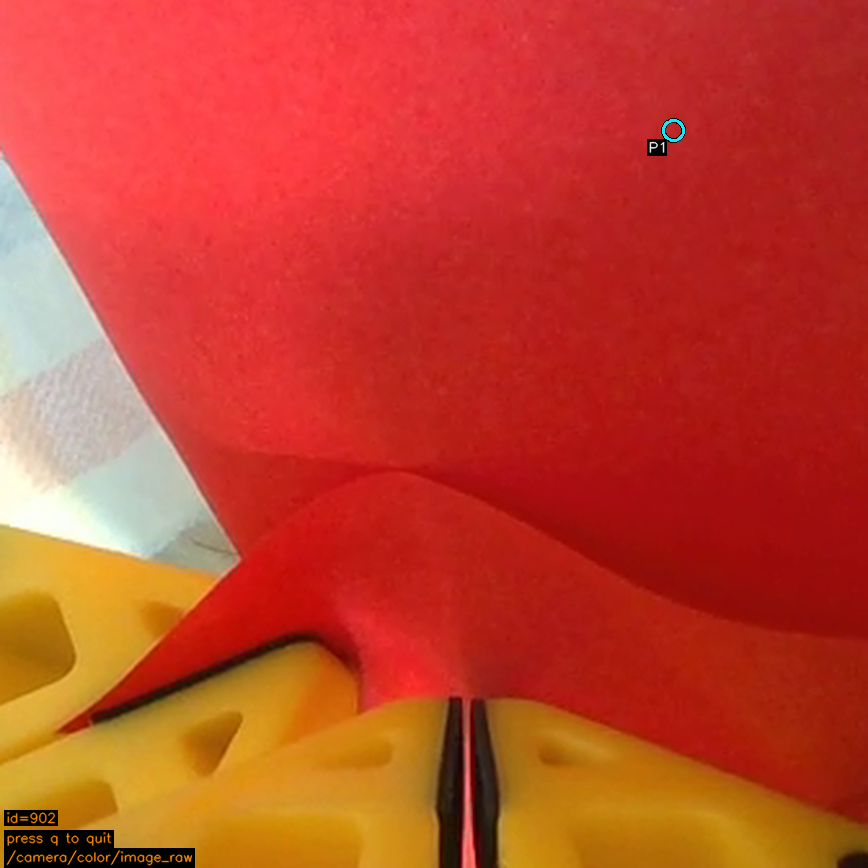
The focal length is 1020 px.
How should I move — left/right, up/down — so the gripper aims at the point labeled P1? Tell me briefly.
Translate 0.9 cm to the right and 6.1 cm up.
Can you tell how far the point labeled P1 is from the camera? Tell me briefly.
Estimated at 5.0 cm.
